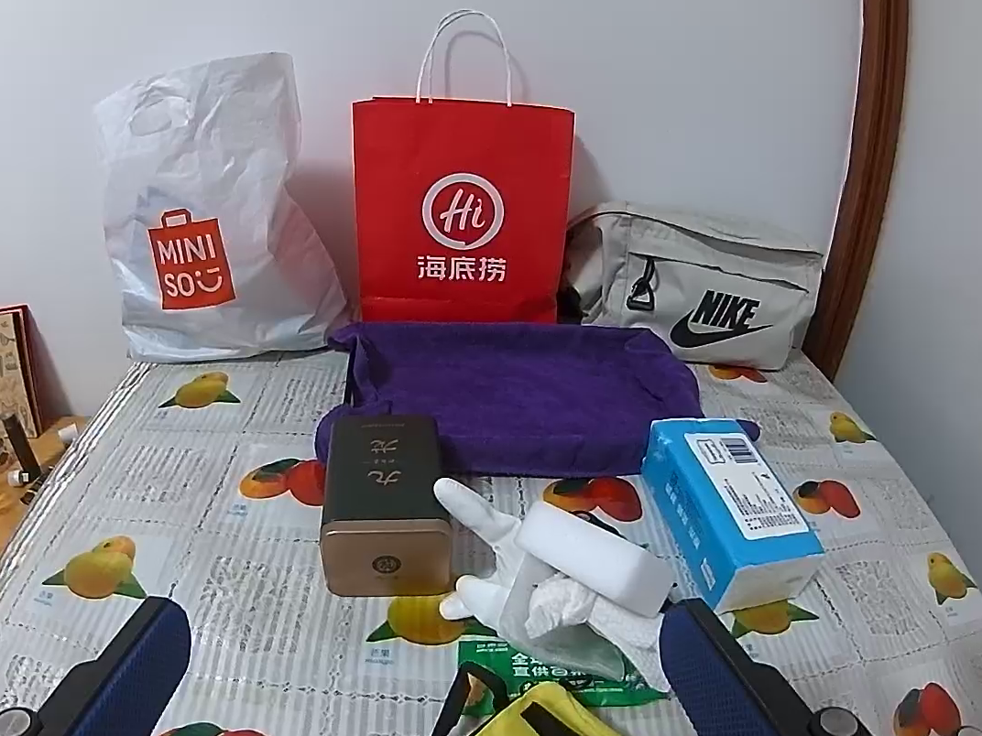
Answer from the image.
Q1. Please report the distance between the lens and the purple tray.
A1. ~57.5 cm

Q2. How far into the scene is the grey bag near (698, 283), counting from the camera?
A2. ~58.3 cm

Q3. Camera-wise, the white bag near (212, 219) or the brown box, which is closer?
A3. The brown box

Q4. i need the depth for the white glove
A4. ~31.6 cm

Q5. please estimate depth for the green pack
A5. ~30.4 cm

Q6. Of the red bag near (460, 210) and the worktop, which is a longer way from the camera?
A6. The red bag

